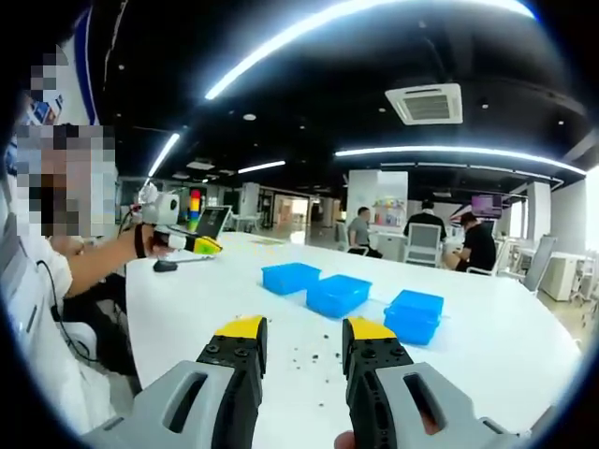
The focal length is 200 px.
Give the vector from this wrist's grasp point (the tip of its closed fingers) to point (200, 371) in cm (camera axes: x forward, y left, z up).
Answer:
(-7.5, 5.1, 0.0)

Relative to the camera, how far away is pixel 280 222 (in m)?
4.86

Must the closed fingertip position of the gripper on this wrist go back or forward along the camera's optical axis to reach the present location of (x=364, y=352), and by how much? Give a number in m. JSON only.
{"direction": "back", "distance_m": 0.058}

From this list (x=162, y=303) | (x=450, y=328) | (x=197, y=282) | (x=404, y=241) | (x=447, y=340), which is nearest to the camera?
(x=447, y=340)

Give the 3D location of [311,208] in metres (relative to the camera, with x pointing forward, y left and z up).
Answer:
(4.745, -0.179, 0.436)

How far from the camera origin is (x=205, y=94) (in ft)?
6.78

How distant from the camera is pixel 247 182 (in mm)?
5006

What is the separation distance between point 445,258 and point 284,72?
2902mm

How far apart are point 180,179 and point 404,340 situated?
6490mm

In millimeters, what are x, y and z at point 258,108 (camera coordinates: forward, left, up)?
(2749, 728, 1903)

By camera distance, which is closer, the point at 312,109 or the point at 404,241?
the point at 312,109

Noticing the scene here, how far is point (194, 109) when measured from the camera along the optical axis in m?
2.62

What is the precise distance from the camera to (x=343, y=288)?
0.58 m

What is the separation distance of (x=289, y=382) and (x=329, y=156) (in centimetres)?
481.9

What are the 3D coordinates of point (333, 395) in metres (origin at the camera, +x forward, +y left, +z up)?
(0.192, -0.040, -0.228)

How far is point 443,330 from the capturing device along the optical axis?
1.057ft

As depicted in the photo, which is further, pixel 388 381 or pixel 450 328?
pixel 450 328

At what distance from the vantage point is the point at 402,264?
0.98 meters

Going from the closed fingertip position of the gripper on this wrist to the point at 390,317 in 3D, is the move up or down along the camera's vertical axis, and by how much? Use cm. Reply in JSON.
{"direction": "down", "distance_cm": 12.8}

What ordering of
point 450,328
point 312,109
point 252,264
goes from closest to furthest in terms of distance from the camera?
point 450,328 → point 252,264 → point 312,109

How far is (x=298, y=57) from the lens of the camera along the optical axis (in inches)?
63.02

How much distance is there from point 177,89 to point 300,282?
10.585 feet

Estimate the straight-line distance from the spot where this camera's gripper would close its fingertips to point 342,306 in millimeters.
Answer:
331

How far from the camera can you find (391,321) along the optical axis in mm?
336

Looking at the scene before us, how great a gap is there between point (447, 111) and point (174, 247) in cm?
289.3

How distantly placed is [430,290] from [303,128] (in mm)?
3466

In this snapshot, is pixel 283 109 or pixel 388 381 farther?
pixel 283 109
